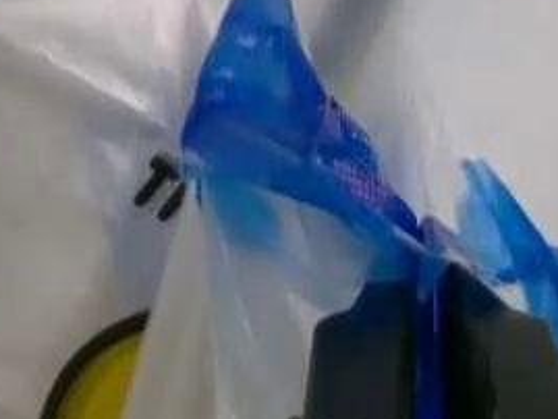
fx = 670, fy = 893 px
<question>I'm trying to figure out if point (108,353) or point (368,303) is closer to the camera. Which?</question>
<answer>That would be point (368,303).</answer>
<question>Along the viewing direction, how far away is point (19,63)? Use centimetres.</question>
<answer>28.0 cm from the camera.</answer>
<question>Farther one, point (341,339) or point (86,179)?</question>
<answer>That's point (86,179).</answer>
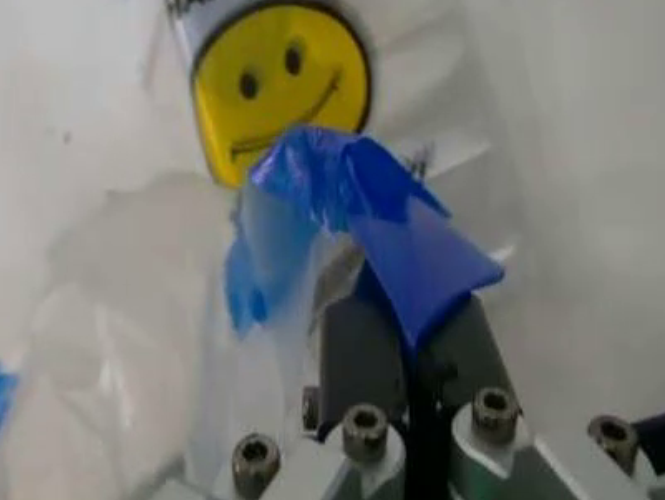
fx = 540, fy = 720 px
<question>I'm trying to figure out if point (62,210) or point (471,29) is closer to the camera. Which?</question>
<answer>That would be point (471,29).</answer>
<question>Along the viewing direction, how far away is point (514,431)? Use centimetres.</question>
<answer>9.0 cm from the camera.</answer>
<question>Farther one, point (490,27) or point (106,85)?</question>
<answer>That's point (106,85).</answer>
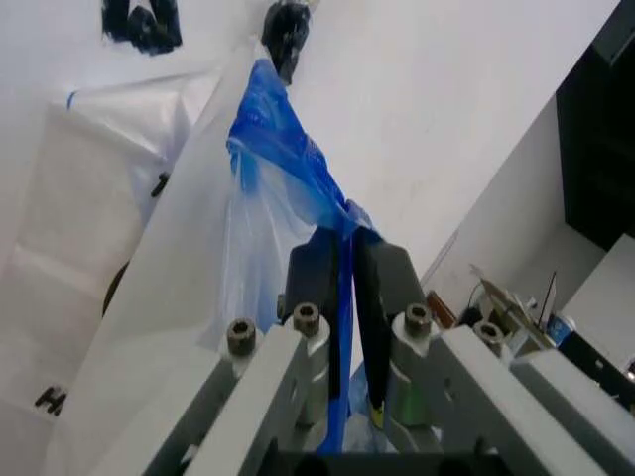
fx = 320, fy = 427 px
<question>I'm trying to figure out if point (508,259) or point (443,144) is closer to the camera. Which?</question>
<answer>That would be point (443,144).</answer>
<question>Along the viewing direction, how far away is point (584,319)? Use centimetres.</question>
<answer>422.2 cm from the camera.</answer>
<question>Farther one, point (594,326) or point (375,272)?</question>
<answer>That's point (594,326).</answer>
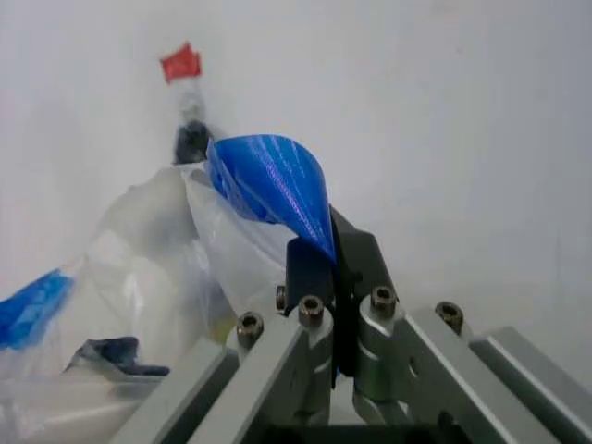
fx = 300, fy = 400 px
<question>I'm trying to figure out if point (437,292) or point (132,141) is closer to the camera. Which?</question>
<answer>That would be point (437,292).</answer>
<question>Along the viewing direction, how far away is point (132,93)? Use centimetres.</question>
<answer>42.9 cm from the camera.</answer>
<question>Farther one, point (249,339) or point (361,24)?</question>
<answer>That's point (361,24).</answer>
